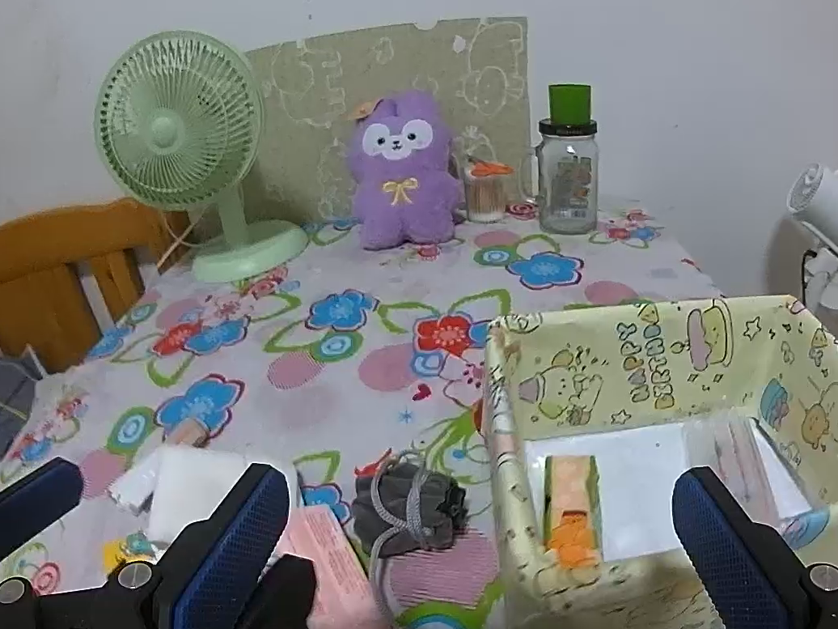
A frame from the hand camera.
Input: If you scatter-plot the objects' pixel coordinates on matplotlib's default y-up axes without inverting them, which of the green lid or the grey drawstring pouch is plotted higher?
Output: the grey drawstring pouch
Input: Which image direction, right or left, takes a centred tool toward the green lid?
Output: right
Input: Printing this photo line by line beginning at the top, would the purple plush animal start printing later than the grey drawstring pouch?
Output: no
Input: In pixel coordinates, is x of the purple plush animal minus x of the green lid positive or negative?
Output: negative
